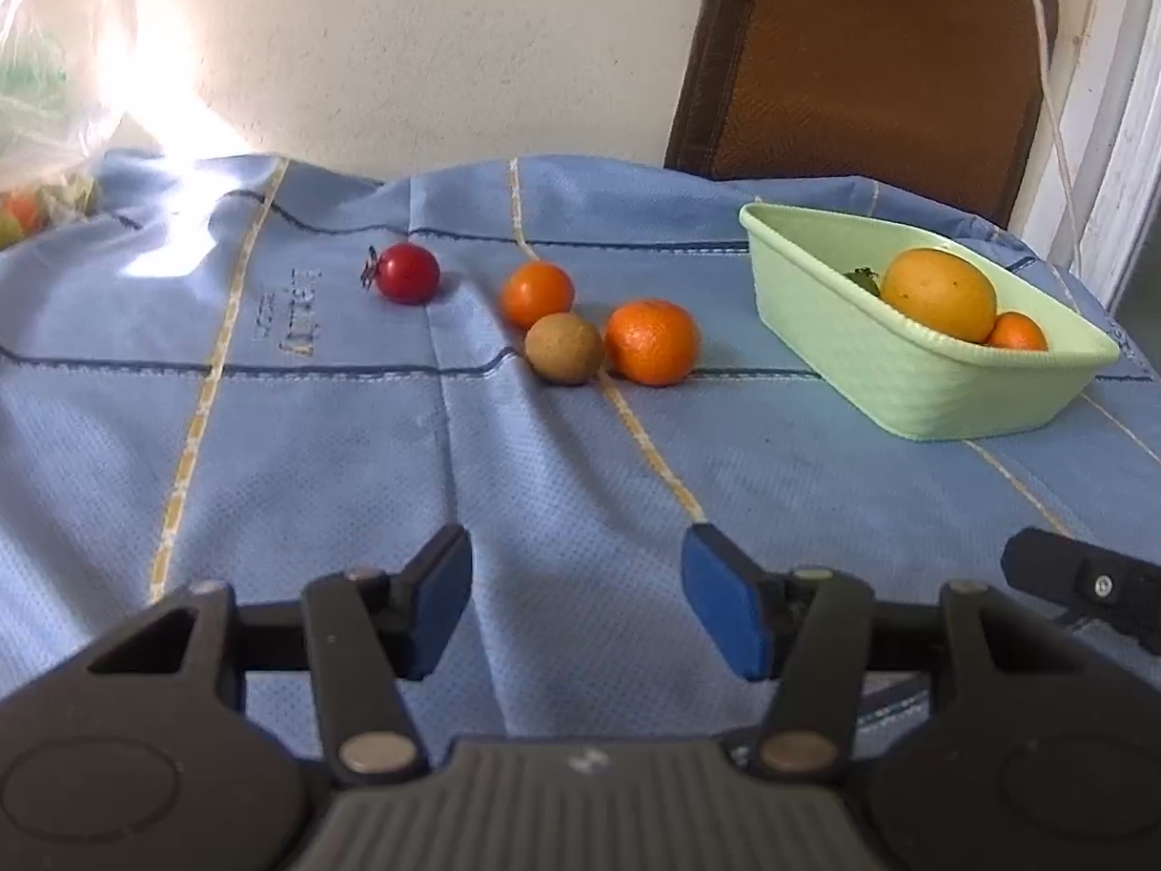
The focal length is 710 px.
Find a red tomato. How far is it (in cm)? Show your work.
Pixel: (403, 273)
Endpoints: (369, 262), (438, 283)
Size in the image = √((438 - 369)² + (283 - 262)²) = 72 px
Real size ≈ 3.2 cm
Depth = focal length × real size / size in the image = 710 × 3.2 / 72 = 31.6 cm
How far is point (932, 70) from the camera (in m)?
0.495
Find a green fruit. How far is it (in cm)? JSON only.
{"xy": [0, 229], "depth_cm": 26.8}
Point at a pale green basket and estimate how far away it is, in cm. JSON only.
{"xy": [927, 384], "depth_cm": 25.4}
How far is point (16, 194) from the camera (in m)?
0.270
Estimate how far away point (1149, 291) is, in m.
0.521
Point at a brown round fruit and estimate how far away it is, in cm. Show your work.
Pixel: (561, 345)
Endpoints: (524, 348), (602, 348)
Size in the image = 602 - 524 = 78 px
Real size ≈ 2.8 cm
Depth = focal length × real size / size in the image = 710 × 2.8 / 78 = 25.5 cm
